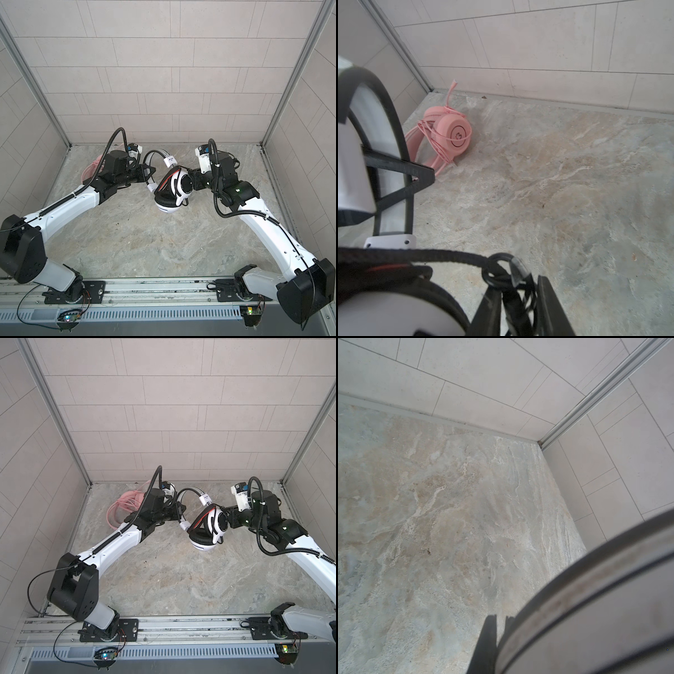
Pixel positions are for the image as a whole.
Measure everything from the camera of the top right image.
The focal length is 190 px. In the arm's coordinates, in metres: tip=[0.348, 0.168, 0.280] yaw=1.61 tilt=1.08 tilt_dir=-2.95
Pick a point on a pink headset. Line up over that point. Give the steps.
Pink headset: at (453, 134)
Spot straight below the gripper: (516, 289)
Gap right in the picture ≈ -0.212 m
Gap up in the picture ≈ 0.342 m
Picture right, in the arm's axes = (cos(yaw), sin(yaw)) = (cos(1.61), sin(1.61)) = (-0.039, 0.999)
Picture up, in the arm's axes = (-sin(yaw), cos(yaw)) = (-0.999, -0.039)
Move = gap right · picture right + gap up · picture up = -0.212 · (-0.039, 0.999) + 0.342 · (-0.999, -0.039) = (-0.333, -0.225) m
Goal = tip + move = (0.348, 0.168) + (-0.333, -0.225) = (0.015, -0.057) m
Distance to move = √((-0.333)² + (-0.225)²) = 0.402 m
Lined up already (within 0.02 m)? 0.402 ≥ 0.02, so no
